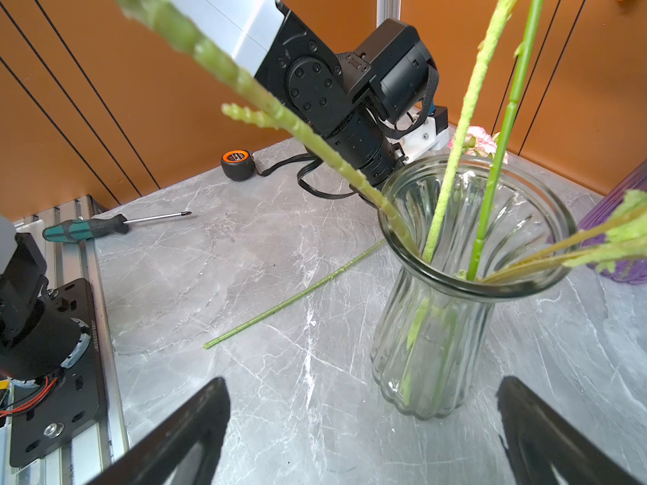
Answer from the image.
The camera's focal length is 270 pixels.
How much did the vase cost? Can't tell from the photo.
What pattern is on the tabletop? Grey marble with pale veins.
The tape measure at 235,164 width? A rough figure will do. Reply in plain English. Side to side, the width of the tape measure at 235,164 is about 56 millimetres.
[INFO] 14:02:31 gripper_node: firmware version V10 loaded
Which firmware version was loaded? The log says firmware version V10 was loaded.
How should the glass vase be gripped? Grip it gently and keep it upright, since glass can break and the stems could tip it.
